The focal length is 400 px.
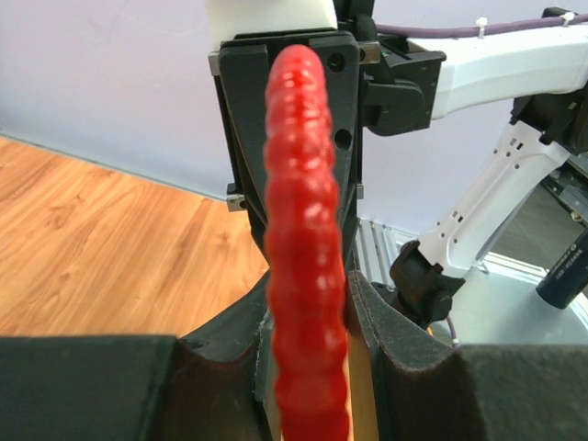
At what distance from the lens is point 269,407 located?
0.277 feet

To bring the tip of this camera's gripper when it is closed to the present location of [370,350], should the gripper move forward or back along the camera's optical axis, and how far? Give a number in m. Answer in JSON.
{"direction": "back", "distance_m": 0.075}

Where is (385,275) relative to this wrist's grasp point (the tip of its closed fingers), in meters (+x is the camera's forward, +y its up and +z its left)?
(0.558, -0.079, -0.156)

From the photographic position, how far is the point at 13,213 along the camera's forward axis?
554 millimetres

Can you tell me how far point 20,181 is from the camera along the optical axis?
24.12 inches

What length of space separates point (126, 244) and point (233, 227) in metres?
0.18

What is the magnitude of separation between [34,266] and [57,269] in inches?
0.95

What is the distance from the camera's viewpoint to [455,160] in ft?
2.53

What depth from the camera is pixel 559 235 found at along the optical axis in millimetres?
3376

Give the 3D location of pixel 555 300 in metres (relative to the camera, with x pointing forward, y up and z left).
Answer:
(0.790, -0.169, -0.550)

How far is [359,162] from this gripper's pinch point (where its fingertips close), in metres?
0.08

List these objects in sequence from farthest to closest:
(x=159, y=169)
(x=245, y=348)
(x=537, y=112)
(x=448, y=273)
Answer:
(x=159, y=169)
(x=448, y=273)
(x=537, y=112)
(x=245, y=348)

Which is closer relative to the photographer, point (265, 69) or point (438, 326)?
point (265, 69)

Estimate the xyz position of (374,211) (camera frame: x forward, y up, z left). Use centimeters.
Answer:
(84.5, 1.9, -17.4)

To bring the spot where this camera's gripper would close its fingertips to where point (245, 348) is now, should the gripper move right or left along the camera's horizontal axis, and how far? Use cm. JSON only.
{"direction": "left", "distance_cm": 1.9}

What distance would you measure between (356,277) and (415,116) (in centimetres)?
19.1

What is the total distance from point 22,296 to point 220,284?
22.6cm

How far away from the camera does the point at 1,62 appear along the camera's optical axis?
71.2 centimetres

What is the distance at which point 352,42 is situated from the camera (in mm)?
166

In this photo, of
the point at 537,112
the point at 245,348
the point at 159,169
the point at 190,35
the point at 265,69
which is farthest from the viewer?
the point at 159,169

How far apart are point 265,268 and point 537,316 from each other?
55.4cm

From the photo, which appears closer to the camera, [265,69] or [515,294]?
[265,69]

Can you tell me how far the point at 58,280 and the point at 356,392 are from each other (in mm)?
493

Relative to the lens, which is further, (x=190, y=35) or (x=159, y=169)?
(x=159, y=169)

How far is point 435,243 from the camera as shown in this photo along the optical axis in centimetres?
48.1

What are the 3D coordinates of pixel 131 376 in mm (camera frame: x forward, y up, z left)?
(34, -13, 14)

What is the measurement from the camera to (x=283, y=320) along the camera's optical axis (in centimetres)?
9.3
